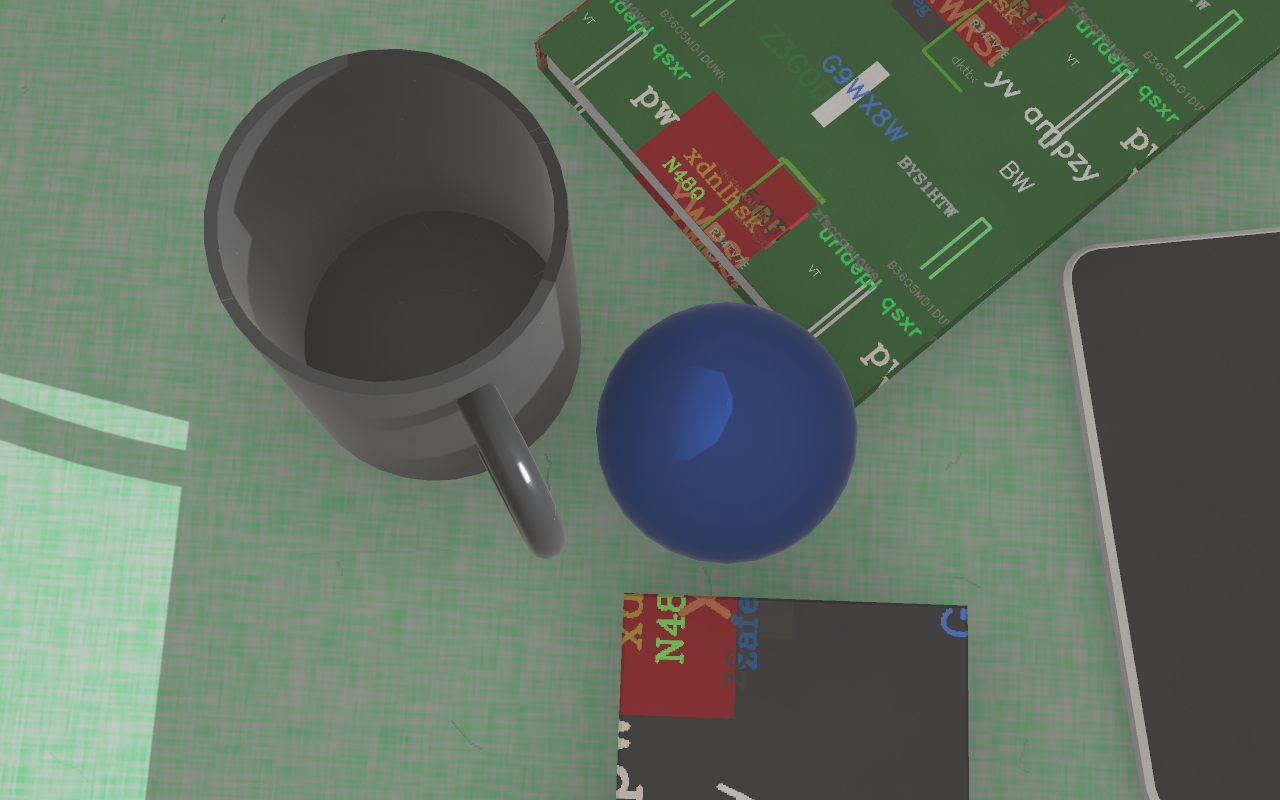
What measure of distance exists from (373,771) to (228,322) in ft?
0.429

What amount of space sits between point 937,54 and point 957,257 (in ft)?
0.195

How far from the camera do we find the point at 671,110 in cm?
46.0

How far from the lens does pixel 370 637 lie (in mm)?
447

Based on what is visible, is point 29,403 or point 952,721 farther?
point 29,403

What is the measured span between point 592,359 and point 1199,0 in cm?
19.9

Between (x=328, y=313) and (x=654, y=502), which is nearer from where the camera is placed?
(x=654, y=502)

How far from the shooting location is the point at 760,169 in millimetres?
457

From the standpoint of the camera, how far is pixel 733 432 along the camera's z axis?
1.287 ft

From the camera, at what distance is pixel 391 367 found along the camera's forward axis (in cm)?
45.9

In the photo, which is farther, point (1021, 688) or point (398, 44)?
point (398, 44)

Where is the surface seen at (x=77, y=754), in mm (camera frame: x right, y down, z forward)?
(-149, 94, 439)

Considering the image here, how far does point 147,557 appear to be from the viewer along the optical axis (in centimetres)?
45.1

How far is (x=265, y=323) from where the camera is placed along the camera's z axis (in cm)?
40.1

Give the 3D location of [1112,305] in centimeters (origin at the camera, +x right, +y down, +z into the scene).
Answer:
(13.1, -2.6, 46.0)

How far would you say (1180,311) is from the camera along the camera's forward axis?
18.11 inches

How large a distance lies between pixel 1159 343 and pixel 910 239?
7.5 cm
